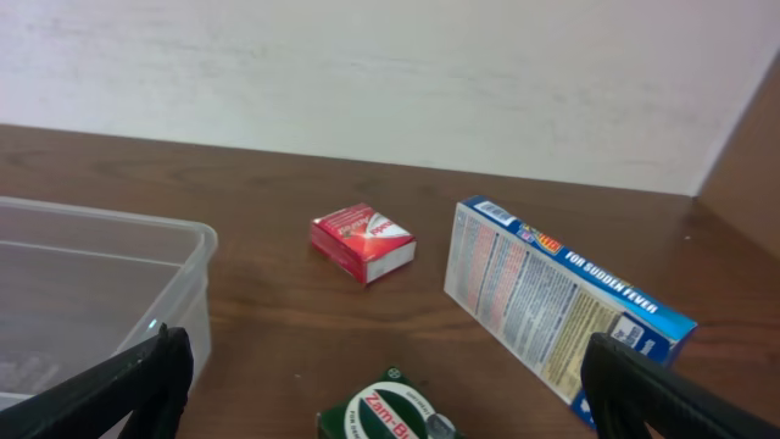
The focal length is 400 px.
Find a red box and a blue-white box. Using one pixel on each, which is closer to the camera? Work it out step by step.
Red box: at (358, 238), depth ≈ 37.5 cm
Blue-white box: at (542, 298), depth ≈ 27.7 cm
Depths: 27.7 < 37.5
Answer: blue-white box
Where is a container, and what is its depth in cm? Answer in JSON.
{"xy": [104, 278], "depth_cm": 27.8}
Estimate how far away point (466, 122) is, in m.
0.574
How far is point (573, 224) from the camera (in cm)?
51.5
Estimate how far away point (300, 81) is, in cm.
54.5
